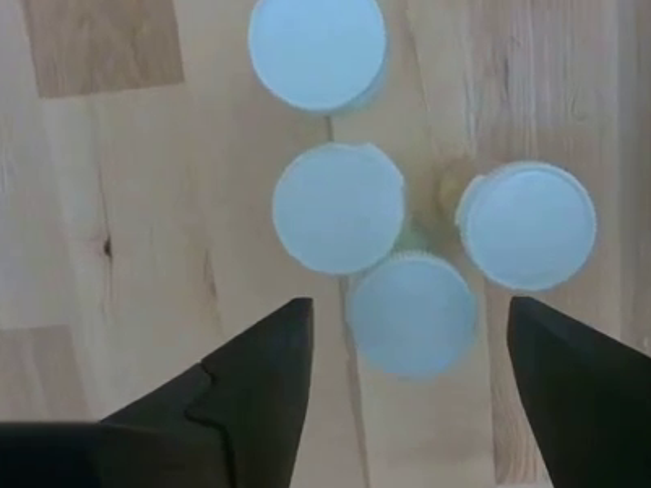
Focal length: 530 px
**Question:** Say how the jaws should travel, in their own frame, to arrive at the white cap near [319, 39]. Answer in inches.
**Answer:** left by 0.8 inches, up by 2.1 inches, forward by 0.4 inches

